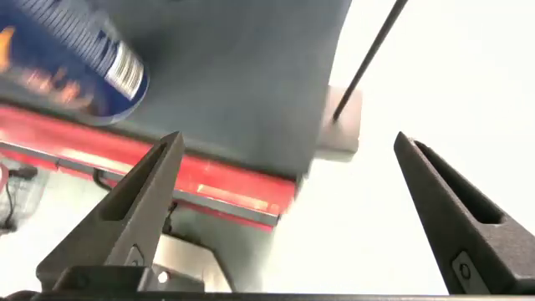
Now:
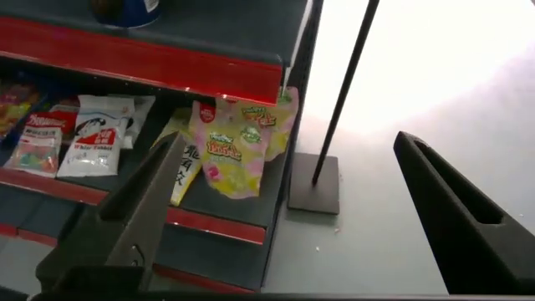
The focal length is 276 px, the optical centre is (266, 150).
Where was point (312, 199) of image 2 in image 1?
[332, 136]
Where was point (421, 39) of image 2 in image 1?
out of view
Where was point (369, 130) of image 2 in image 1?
[405, 53]
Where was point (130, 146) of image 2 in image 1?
hidden
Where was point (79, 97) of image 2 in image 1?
hidden
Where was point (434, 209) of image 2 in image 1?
on the gripper
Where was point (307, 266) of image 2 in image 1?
[321, 198]
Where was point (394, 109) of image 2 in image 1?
[440, 24]
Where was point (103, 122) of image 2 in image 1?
hidden
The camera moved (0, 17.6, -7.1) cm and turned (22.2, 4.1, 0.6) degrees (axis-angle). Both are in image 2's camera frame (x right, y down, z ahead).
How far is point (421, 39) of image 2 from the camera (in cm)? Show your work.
Same point in image 1: out of view, so can't triangulate
Depth by eye ~ 189.3 cm
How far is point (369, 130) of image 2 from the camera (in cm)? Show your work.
Same point in image 1: (405, 53)
Lens distortion: small
Without the rotation = (405, 53) rotated by (-22.2, -4.1, -0.6) degrees = (374, 164)
Disparity in y = 164 - 130 = 34 px
Pixels from centre = 164 - 150 = 14 px
Depth = (focal length * move down - pixels from centre * move ahead) / disparity = (276 * 17.6 - 14 * (-7.1)) / 34 = (4857.6 - (-99.4)) / 34 = 4957 / 34 = 145.8 cm
